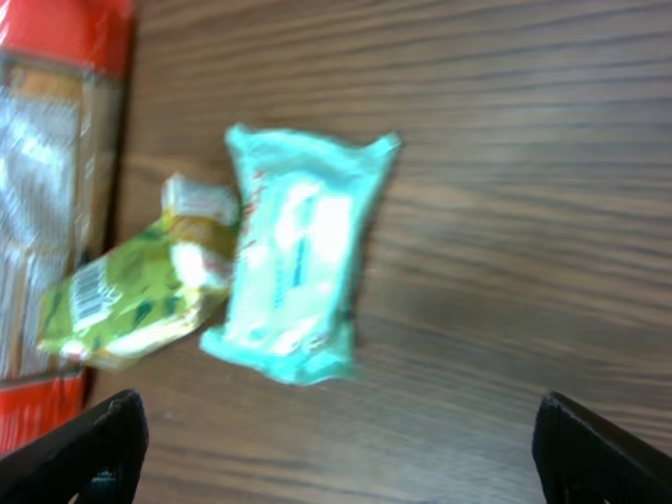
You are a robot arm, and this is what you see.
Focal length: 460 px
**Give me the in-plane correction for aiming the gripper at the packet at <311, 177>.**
left 0.013 meters, then up 0.015 meters

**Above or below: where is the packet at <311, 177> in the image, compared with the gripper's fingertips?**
above

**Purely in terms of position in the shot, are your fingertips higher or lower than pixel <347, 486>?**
higher

